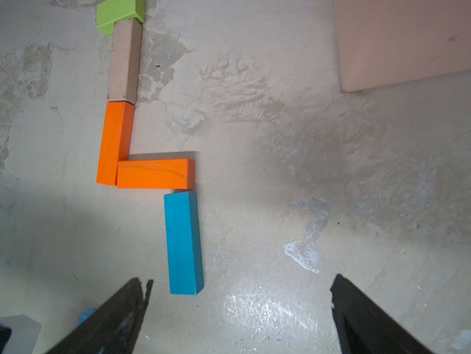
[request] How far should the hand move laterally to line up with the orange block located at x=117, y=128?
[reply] Left 13.9 cm.
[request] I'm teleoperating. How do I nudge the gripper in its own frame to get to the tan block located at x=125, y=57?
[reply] Left 13.2 cm, up 10.2 cm and forward 20.6 cm.
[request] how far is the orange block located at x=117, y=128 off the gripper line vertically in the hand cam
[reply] Up 3.3 cm.
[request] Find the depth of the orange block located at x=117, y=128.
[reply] About 23.1 cm.
